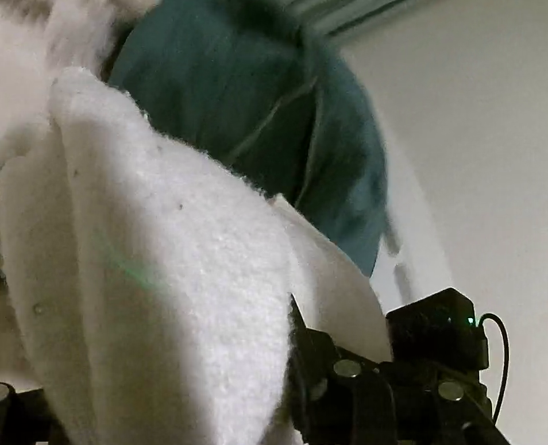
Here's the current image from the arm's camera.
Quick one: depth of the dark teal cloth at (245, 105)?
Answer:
70.1 cm
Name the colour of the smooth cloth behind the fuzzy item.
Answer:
The cloth behind it is dark teal.
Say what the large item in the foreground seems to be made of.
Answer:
It seems to be made of a soft, fuzzy fabric, like fleece or towelling.
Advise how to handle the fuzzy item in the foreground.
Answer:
Grip a fold of it securely and lift slowly, as it is soft and may drape or snag.
